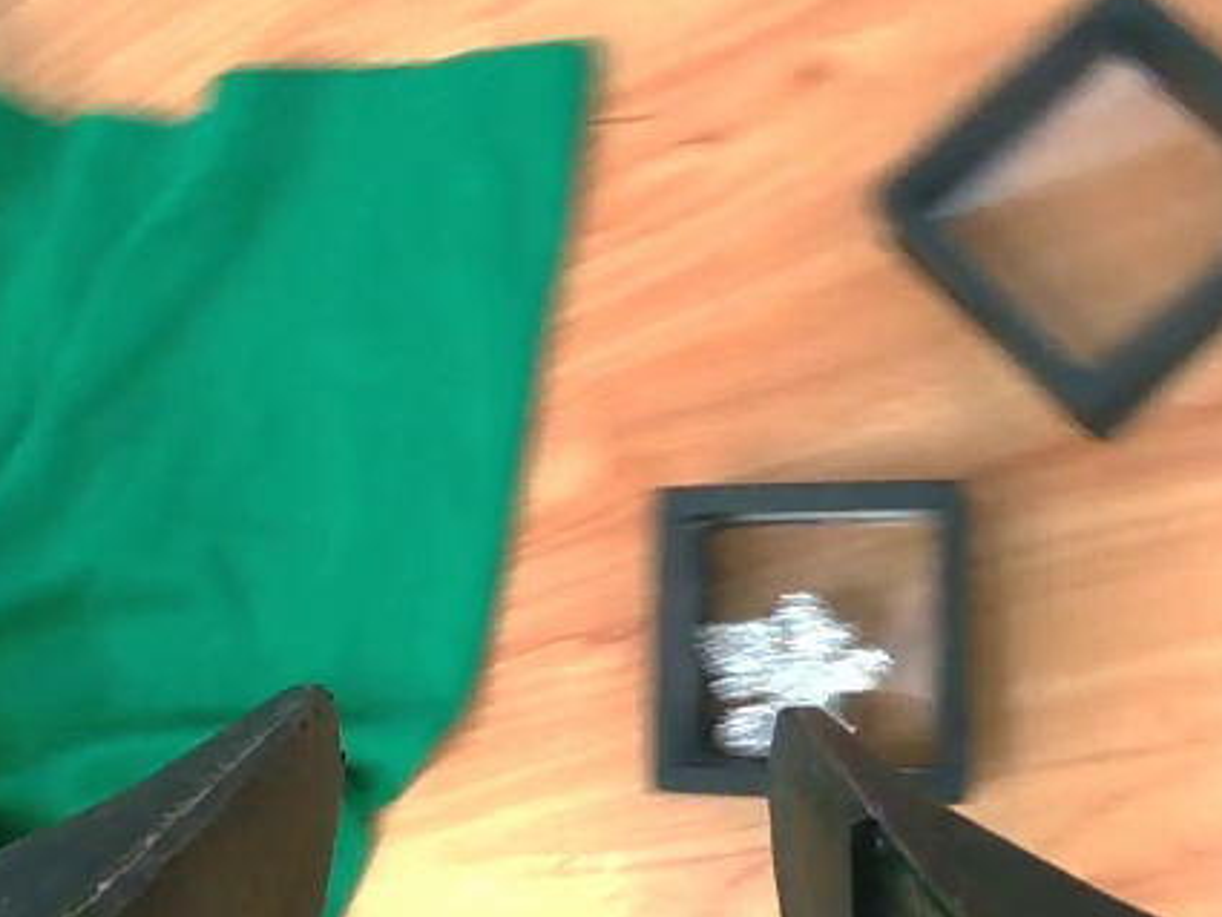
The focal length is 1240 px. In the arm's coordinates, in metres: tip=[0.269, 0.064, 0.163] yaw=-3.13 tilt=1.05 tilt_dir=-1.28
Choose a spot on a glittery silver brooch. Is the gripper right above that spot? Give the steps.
Glittery silver brooch: pixel (783, 662)
Going straight down, the gripper lands at: (869, 708)
Gap right in the image ≈ -0.014 m
Gap up in the image ≈ 0.010 m
Image right, in the arm's axes = (cos(yaw), sin(yaw)) = (cos(-3.13), sin(-3.13)) = (-1.000, -0.012)
Image up, in the arm's axes = (-sin(yaw), cos(yaw)) = (0.012, -1.000)
Move = gap right * image right + gap up * image up = -0.014 * (-1.000, -0.012) + 0.010 * (0.012, -1.000) = (0.014, -0.010) m
Target = tip + move = (0.269, 0.064) + (0.014, -0.010) = (0.283, 0.054) m
Distance to move = sqrt(0.014^2 + (-0.010)^2) = 0.017 m
Lined up (within 0.02 m)? 0.017 < 0.02, so yes
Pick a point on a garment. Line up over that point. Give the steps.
Garment: pixel (139, 504)
Going straight down, the gripper lands at: (869, 708)
Gap right in the image ≈ -0.225 m
Gap up in the image ≈ 0.064 m
Image right, in the arm's axes = (cos(yaw), sin(yaw)) = (cos(-3.13), sin(-3.13)) = (-1.000, -0.012)
Image up, in the arm's axes = (-sin(yaw), cos(yaw)) = (0.012, -1.000)
Move = gap right * image right + gap up * image up = -0.225 * (-1.000, -0.012) + 0.064 * (0.012, -1.000) = (0.226, -0.061) m
Target = tip + move = (0.269, 0.064) + (0.226, -0.061) = (0.495, 0.003) m
Distance to move = sqrt(0.226^2 + (-0.061)^2) = 0.234 m
Lined up to begin with (within 0.02 m)? 0.234 >= 0.02, so no
